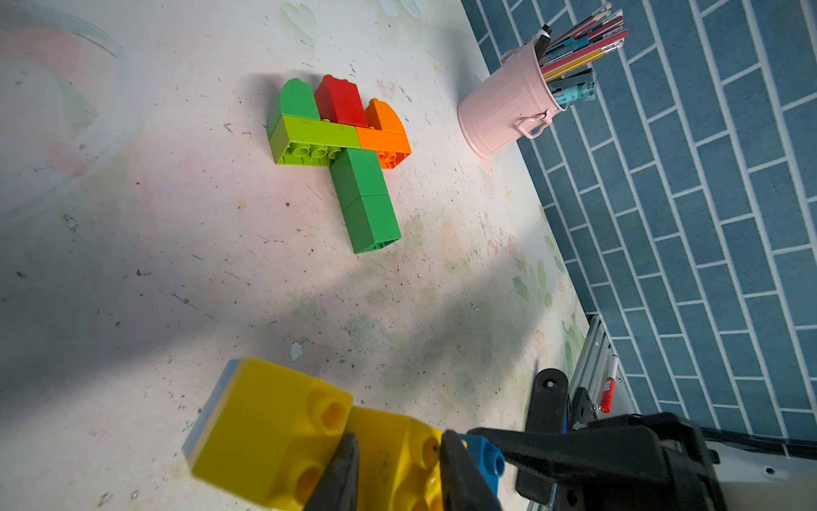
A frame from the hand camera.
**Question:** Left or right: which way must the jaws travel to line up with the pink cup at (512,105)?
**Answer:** Right.

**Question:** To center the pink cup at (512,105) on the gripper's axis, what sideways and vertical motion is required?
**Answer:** Right: 15.0 centimetres, up: 10.4 centimetres.

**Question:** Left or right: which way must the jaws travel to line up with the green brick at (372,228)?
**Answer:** Left.

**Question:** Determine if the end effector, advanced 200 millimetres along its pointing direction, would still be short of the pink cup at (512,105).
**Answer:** Yes.

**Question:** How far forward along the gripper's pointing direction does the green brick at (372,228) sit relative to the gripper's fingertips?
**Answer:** 16.6 centimetres.

